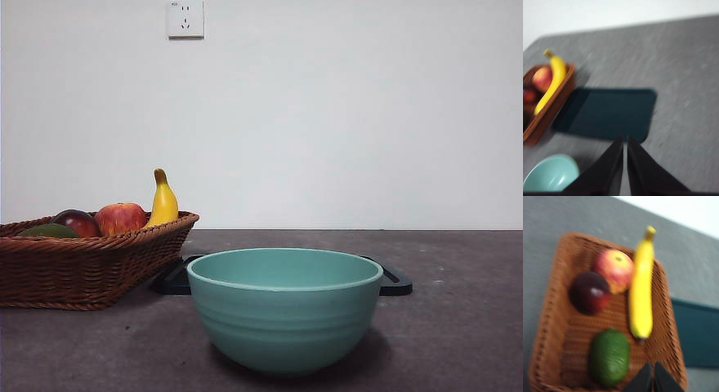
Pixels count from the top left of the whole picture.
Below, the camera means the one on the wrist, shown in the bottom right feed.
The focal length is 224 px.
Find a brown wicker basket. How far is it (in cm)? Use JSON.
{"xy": [550, 345], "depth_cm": 27.0}
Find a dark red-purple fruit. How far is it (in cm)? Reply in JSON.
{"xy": [589, 292], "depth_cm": 32.8}
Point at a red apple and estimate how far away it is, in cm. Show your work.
Position in the image: (615, 270)
Endpoints: (602, 252), (628, 285)
Size in the image = √((628 − 602)² + (285 − 252)²) = 42 px
Physical size ≈ 6.8 cm
Distance = focal length × physical size / size in the image = 224 × 6.8 / 42 = 36.3 cm
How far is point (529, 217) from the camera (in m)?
0.45
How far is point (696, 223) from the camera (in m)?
0.77
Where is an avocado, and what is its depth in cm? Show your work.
Position in the image: (608, 357)
Endpoints: (606, 387), (612, 327)
Size in the image = √((612 − 606)² + (387 − 327)²) = 60 px
Physical size ≈ 8.1 cm
Distance = focal length × physical size / size in the image = 224 × 8.1 / 60 = 30.2 cm
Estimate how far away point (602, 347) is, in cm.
29.3
